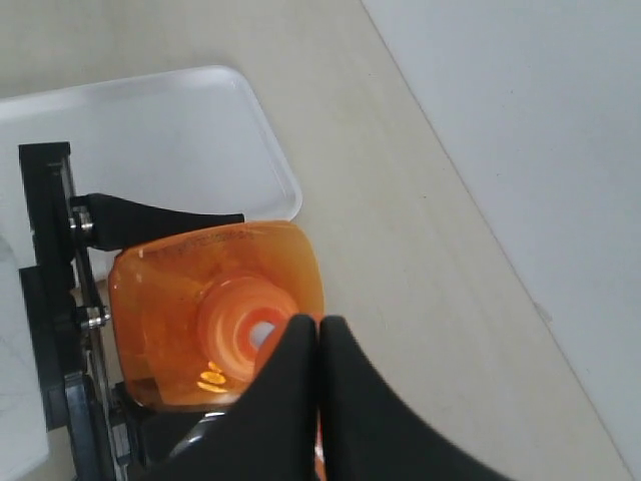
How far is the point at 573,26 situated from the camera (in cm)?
38.6

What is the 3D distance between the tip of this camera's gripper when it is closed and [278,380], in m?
0.035

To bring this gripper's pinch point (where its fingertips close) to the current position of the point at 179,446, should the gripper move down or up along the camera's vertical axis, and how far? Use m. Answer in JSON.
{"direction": "down", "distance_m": 0.064}

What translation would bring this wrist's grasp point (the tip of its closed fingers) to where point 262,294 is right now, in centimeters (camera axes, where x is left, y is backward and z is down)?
(1.9, -4.8, -0.7)

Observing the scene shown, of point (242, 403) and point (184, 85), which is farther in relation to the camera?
point (184, 85)

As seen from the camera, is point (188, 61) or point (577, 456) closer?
point (577, 456)

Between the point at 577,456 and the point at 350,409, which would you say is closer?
the point at 350,409

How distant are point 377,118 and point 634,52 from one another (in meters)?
0.260

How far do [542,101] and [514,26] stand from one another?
0.235ft

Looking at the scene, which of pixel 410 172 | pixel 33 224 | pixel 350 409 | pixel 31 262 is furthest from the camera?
pixel 410 172

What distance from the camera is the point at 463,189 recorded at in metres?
0.537

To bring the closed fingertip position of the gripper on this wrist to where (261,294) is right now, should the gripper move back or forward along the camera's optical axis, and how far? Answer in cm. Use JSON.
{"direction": "forward", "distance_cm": 4.8}

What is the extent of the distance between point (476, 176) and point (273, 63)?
0.843 ft

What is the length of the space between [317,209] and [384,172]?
9.1cm

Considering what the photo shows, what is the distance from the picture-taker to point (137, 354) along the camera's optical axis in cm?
19.4

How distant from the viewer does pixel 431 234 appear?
0.497m

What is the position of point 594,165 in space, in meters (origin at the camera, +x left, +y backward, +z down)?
(-0.220, -0.399, -0.043)

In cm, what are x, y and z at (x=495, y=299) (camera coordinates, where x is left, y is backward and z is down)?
(-17.0, -47.8, 7.6)

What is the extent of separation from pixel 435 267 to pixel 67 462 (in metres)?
0.337

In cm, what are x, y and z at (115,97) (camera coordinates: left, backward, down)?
(19.8, -48.4, -11.9)

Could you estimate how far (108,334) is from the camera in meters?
0.209

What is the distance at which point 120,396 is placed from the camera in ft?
0.705

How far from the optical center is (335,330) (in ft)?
0.352

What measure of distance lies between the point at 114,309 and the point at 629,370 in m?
0.410

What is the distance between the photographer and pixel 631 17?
1.125 feet

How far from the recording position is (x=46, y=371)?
0.183 metres

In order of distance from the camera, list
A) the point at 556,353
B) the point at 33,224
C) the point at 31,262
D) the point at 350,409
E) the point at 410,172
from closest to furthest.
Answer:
the point at 350,409 → the point at 33,224 → the point at 31,262 → the point at 556,353 → the point at 410,172
